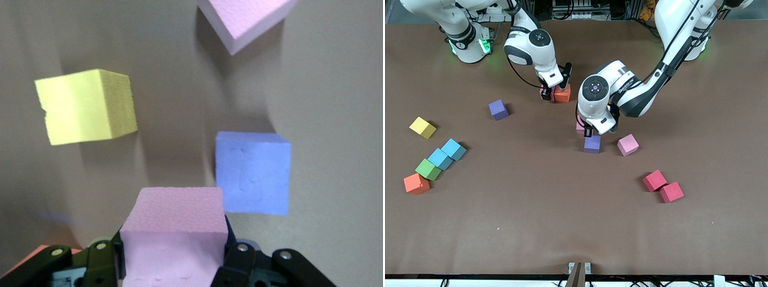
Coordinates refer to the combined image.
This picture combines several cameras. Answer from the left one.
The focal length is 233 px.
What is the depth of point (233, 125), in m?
0.240
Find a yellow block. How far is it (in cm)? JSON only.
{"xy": [87, 107], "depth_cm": 19.6}
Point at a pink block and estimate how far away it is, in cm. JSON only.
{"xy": [174, 236], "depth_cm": 11.9}
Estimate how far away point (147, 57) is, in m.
0.239
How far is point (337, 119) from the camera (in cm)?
22.4
